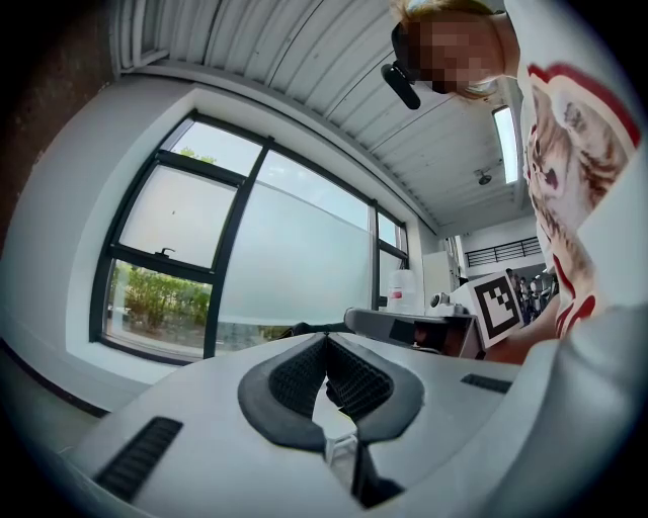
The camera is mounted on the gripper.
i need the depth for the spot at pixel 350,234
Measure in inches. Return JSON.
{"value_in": 73.3}
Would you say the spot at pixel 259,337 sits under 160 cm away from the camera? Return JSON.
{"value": true}
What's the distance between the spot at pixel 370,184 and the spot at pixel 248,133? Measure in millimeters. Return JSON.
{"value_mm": 1637}
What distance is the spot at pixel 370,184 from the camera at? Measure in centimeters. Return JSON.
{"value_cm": 195.0}
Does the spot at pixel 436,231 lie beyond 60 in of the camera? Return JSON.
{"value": true}
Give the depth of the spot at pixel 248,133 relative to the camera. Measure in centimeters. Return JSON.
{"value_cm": 127.2}
